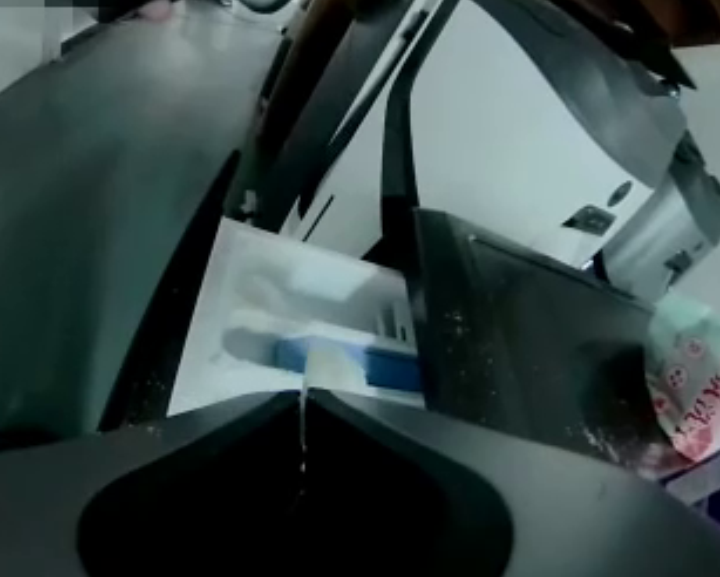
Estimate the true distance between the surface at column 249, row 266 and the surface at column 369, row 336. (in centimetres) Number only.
10.0

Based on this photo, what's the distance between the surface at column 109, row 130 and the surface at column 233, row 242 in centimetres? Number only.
144.8

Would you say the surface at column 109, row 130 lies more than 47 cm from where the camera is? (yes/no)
Yes.

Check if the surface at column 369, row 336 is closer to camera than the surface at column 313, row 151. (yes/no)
Yes.

